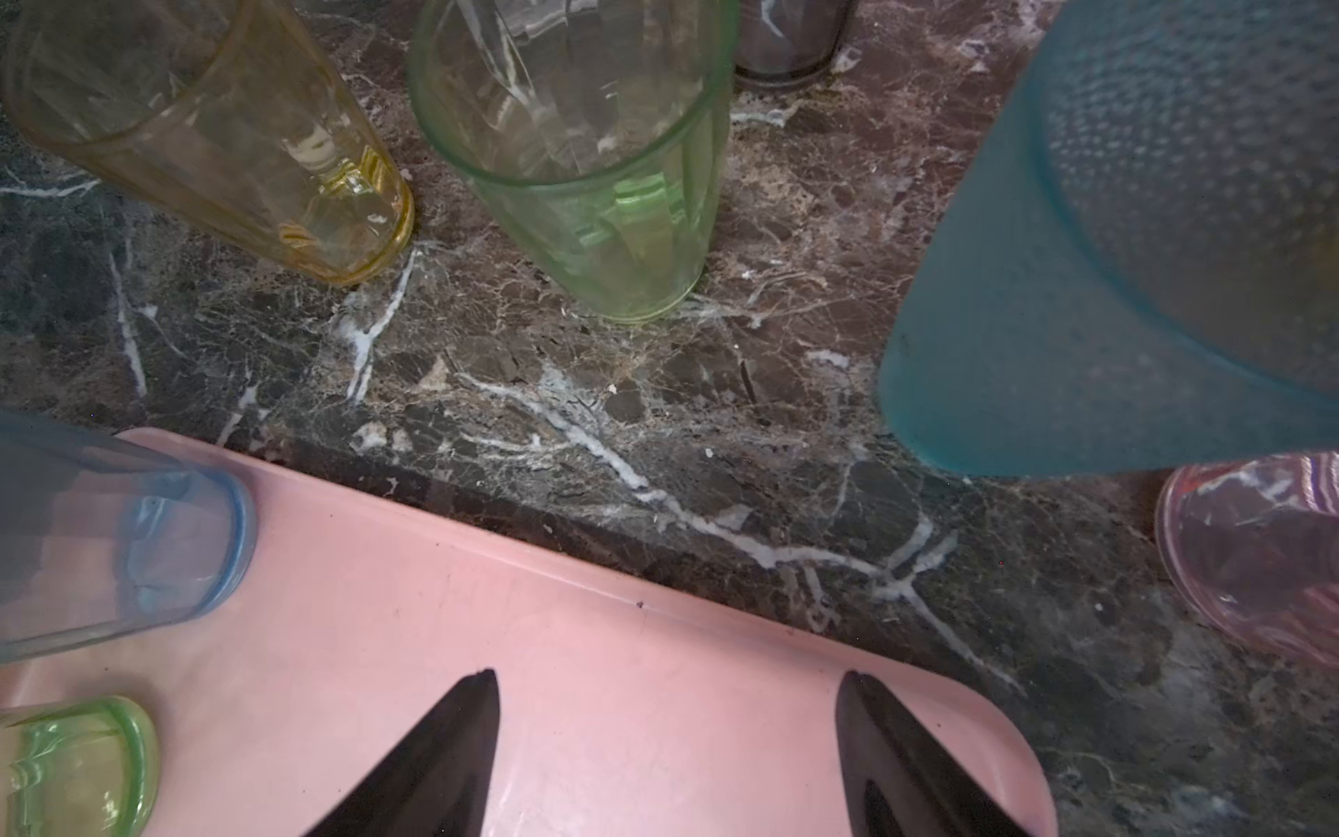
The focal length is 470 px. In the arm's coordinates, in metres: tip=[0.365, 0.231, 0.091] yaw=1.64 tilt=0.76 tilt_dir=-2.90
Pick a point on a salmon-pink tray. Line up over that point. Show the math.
Salmon-pink tray: at (667, 730)
Spot straight below the gripper: (691, 648)
Gap right in the image ≈ -0.009 m
Gap up in the image ≈ -0.024 m
Image right, in the arm's axes = (cos(yaw), sin(yaw)) = (cos(1.64), sin(1.64)) = (-0.069, 0.998)
Image up, in the arm's axes = (-sin(yaw), cos(yaw)) = (-0.998, -0.069)
Move = gap right × image right + gap up × image up = -0.009 × (-0.069, 0.998) + (-0.024) × (-0.998, -0.069) = (0.025, -0.007) m
New position = tip + move = (0.365, 0.231) + (0.025, -0.007) = (0.390, 0.224) m
Distance to move = √(0.025² + (-0.007)²) = 0.026 m
Already lined up (within 0.02 m)? 0.026 ≥ 0.02, so no
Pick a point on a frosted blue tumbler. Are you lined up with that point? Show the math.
Frosted blue tumbler: at (127, 530)
Spot straight below the gripper: (691, 648)
Gap right in the image ≈ -0.178 m
Gap up in the image ≈ 0.036 m
Image right, in the arm's axes = (cos(yaw), sin(yaw)) = (cos(1.64), sin(1.64)) = (-0.069, 0.998)
Image up, in the arm's axes = (-sin(yaw), cos(yaw)) = (-0.998, -0.069)
Move = gap right × image right + gap up × image up = -0.178 × (-0.069, 0.998) + 0.036 × (-0.998, -0.069) = (-0.024, -0.180) m
New position = tip + move = (0.365, 0.231) + (-0.024, -0.180) = (0.341, 0.051) m
Distance to move = √((-0.024)² + (-0.180)²) = 0.182 m
Lined up (within 0.02 m)? 0.182 ≥ 0.02, so no
